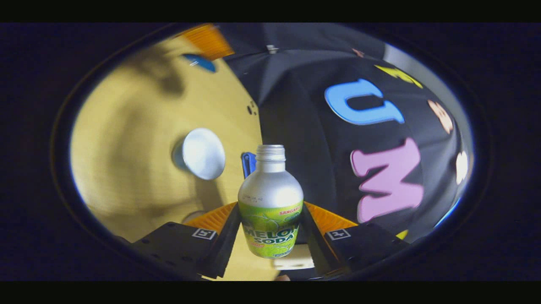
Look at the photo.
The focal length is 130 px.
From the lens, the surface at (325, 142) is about 43.3 cm away.
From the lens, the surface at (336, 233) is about 6.8 cm away.
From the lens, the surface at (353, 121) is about 38.0 cm away.
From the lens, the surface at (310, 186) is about 43.8 cm away.
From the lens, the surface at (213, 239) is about 6.2 cm away.
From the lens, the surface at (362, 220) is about 32.2 cm away.
